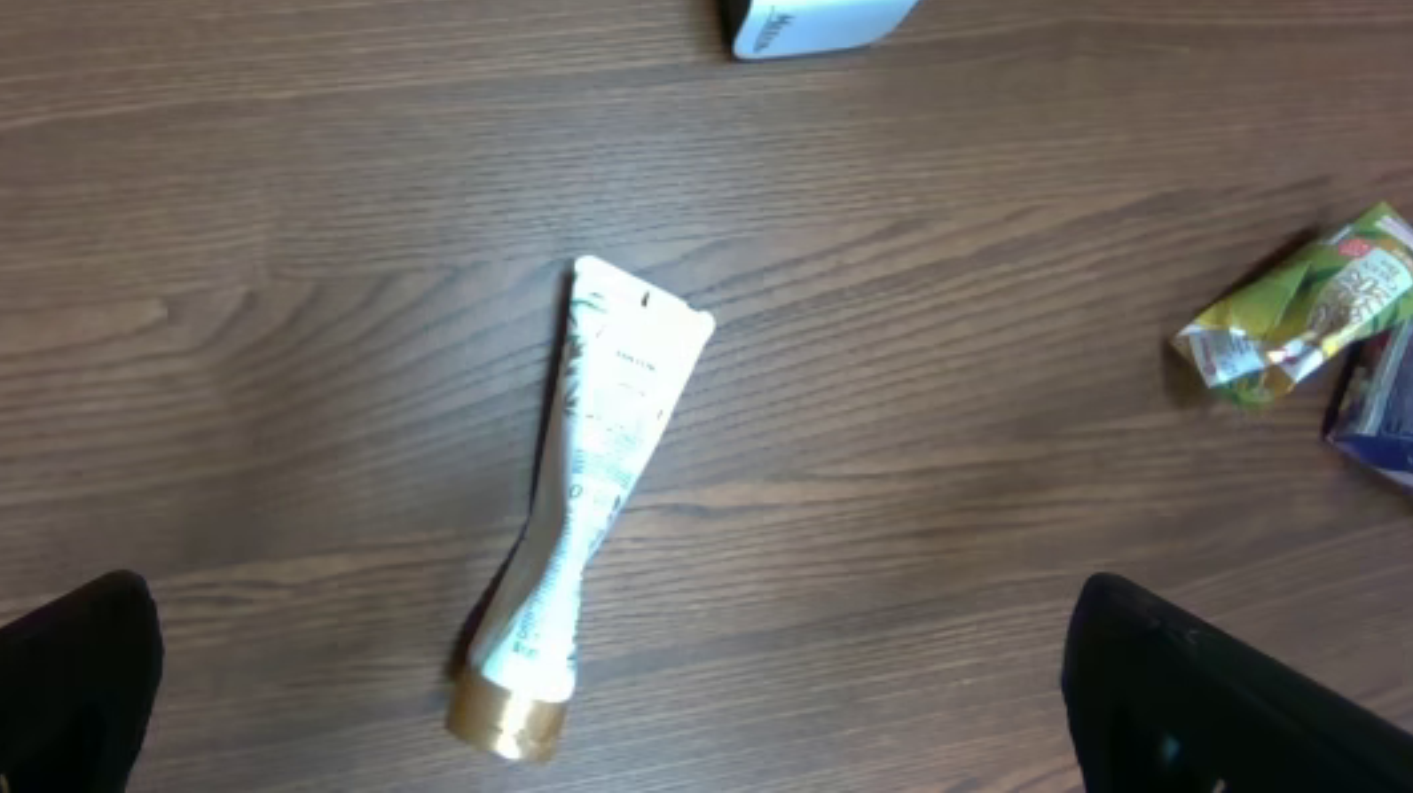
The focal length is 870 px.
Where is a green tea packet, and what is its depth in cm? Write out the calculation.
Pixel: (1358, 283)
Opposite edges: (1285, 262), (1338, 351)
Apparent size = √((1338 - 1285)² + (351 - 262)²) = 104 px
Actual size ≈ 5.3 cm
Distance = focal length × actual size / apparent size = 870 × 5.3 / 104 = 44.3 cm
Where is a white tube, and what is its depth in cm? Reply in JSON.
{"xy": [637, 336], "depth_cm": 39.3}
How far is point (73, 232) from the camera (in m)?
0.386
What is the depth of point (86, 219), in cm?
38.7
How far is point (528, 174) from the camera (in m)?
0.420
